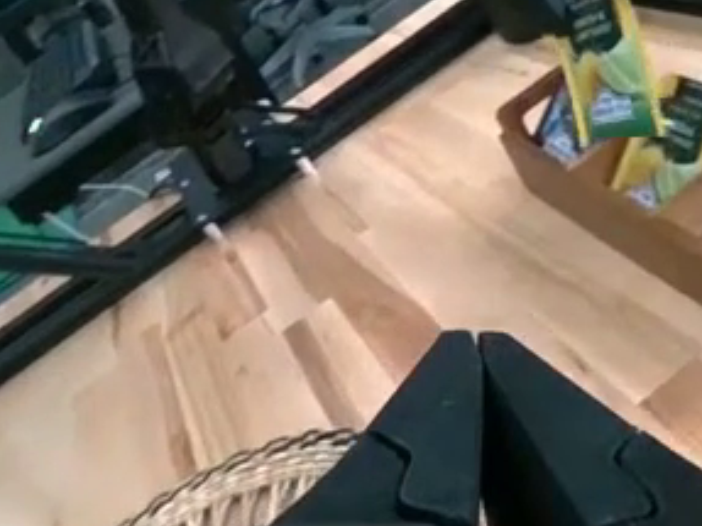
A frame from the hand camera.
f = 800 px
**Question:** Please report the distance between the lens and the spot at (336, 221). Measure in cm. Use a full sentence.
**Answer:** The range from the camera to the spot at (336, 221) is 66.3 cm.

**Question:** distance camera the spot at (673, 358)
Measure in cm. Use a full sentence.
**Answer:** Along the camera's viewing axis, the spot at (673, 358) is 37.9 cm out.

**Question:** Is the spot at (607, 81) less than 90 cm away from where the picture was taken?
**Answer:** yes

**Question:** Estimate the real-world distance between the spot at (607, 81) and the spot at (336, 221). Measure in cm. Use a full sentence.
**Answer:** Measured point to point, the spot at (607, 81) and the spot at (336, 221) are 30.5 cm apart.

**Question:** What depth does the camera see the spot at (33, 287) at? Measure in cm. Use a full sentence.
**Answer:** In camera coordinates, the spot at (33, 287) has a depth of 89.0 cm.

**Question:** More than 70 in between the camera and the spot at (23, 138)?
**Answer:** no

